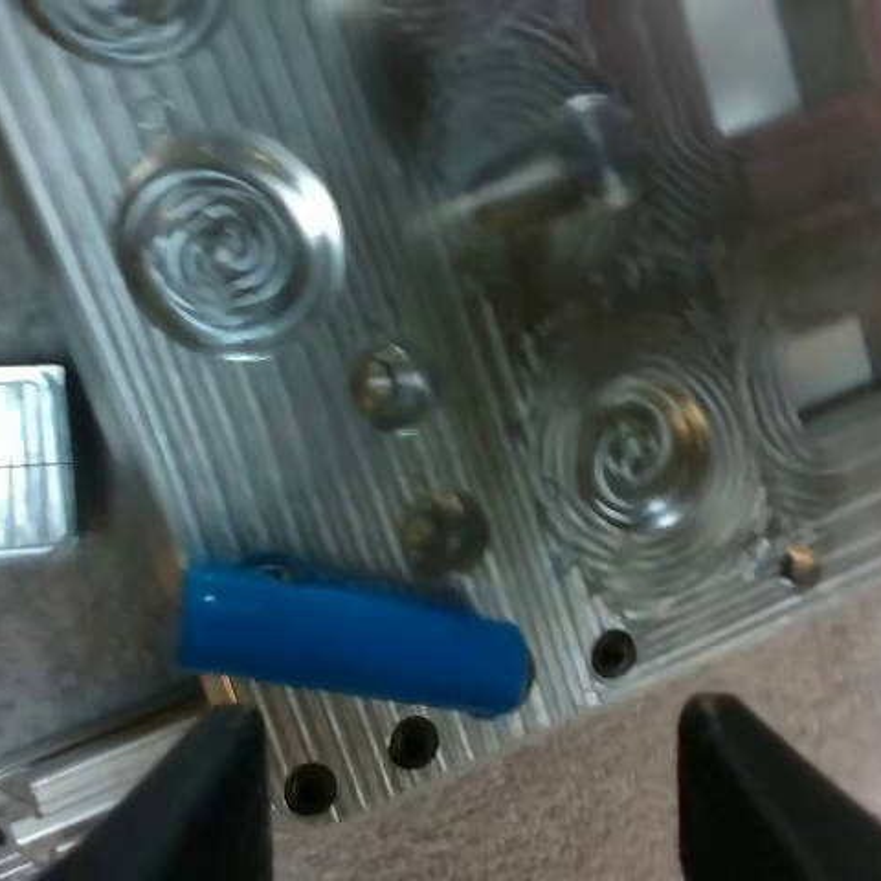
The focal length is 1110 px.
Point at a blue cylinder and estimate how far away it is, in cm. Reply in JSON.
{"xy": [252, 624], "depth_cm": 19.7}
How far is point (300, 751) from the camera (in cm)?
21.5
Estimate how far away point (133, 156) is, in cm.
19.9
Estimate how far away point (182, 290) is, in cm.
20.5
